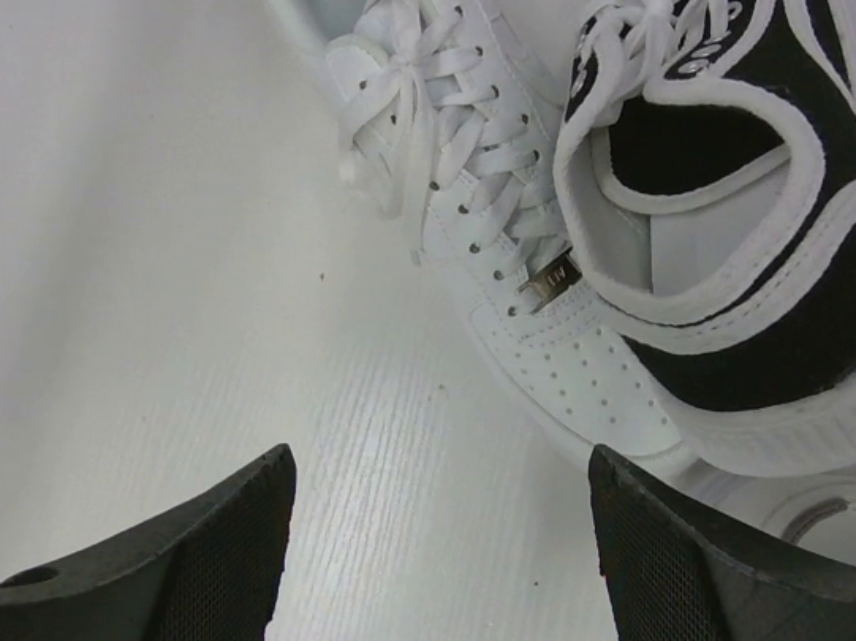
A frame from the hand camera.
Q: Turned upside down, would this picture show the black-and-white sneaker at pixel (728, 198) on the gripper's left?
A: Yes
Q: For a person standing opposite the camera and facing it, which side of the black-and-white sneaker at pixel (728, 198) is the white sneaker at pixel (437, 95) on from their point of view, left or right?
A: Right
Q: If y coordinates were measured upward from the bottom edge of the photo, which of the white sneaker at pixel (437, 95) or the black-and-white sneaker at pixel (728, 198) would have the smaller y?
A: The black-and-white sneaker
Q: Scanning the photo bottom row first and moving up, which gets encountered earlier, the black-and-white sneaker at pixel (728, 198) or the white sneaker at pixel (437, 95)?
A: The black-and-white sneaker
